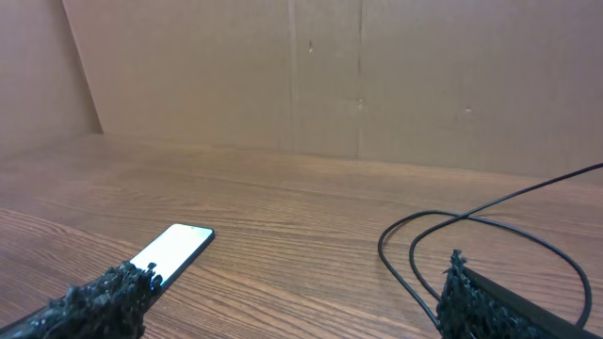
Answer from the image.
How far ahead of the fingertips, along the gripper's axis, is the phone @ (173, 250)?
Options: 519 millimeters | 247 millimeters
247 millimeters
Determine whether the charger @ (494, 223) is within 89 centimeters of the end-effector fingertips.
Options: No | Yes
Yes
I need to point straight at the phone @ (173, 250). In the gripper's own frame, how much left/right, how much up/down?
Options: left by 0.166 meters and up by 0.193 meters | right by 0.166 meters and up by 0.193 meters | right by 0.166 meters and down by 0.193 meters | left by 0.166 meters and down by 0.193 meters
left by 0.166 meters and down by 0.193 meters
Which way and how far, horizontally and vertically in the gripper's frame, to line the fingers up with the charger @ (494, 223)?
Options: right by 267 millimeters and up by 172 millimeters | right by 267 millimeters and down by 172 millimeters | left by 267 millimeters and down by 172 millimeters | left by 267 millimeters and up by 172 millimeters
right by 267 millimeters and down by 172 millimeters
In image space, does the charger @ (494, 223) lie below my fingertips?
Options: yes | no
no
